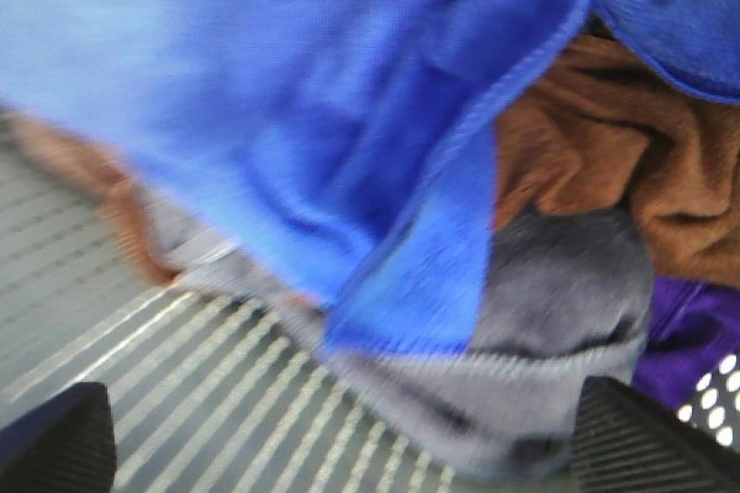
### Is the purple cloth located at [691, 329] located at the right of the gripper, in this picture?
Yes

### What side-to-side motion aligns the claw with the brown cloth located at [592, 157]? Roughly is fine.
Maybe 8 centimeters to the right.

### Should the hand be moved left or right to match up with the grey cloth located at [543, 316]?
For the grey cloth located at [543, 316], it's right.

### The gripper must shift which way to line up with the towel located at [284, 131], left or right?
Going by the photo, left.

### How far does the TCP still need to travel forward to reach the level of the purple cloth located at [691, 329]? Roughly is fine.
Something like 9 centimeters.

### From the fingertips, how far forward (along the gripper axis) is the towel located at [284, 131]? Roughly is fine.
The towel located at [284, 131] is 9 centimeters ahead.

